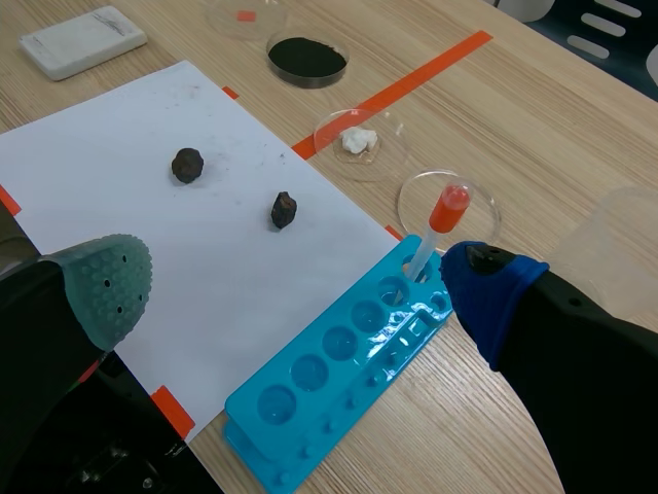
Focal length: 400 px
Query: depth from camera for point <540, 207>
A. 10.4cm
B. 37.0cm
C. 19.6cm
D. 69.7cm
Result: B
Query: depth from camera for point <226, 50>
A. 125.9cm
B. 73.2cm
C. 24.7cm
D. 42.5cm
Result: D
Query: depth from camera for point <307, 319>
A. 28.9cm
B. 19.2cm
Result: A
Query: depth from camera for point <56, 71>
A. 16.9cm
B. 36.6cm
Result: B
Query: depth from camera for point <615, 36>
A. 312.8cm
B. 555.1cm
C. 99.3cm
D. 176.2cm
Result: C
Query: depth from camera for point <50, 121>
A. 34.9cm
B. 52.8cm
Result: A
